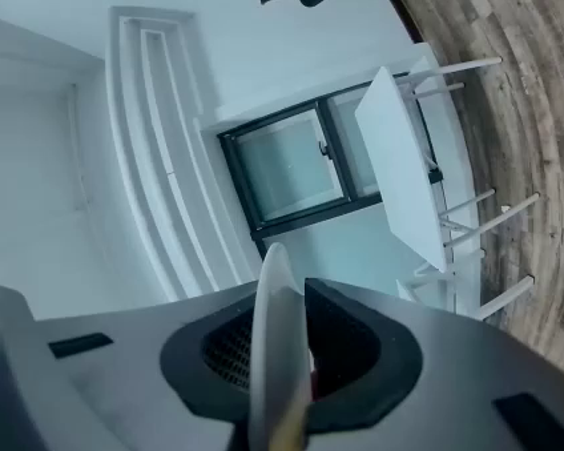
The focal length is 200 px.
In this image, the depth of the spot at pixel (140, 132) is roughly 100.6 centimeters.
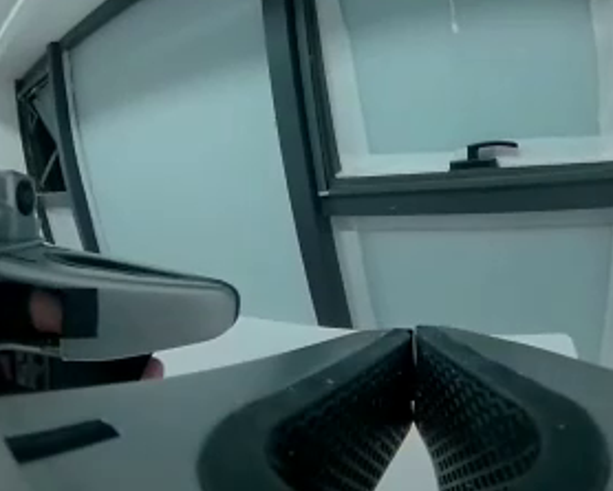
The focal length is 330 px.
In this image, the depth of the spot at pixel (435, 49) is roughly 65.2 centimeters.
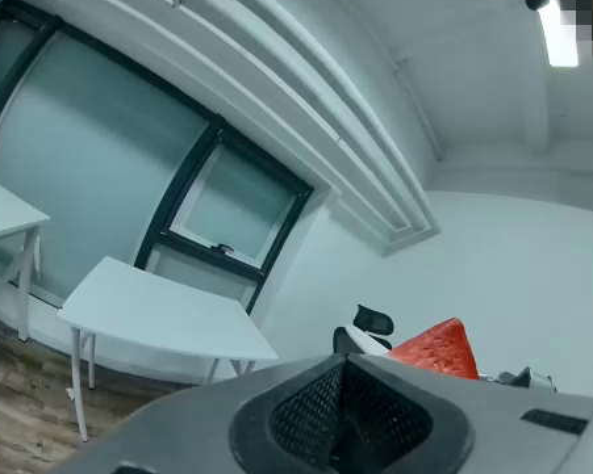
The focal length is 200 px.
In this image, the depth of the spot at pixel (334, 139) is roughly 129.6 centimeters.
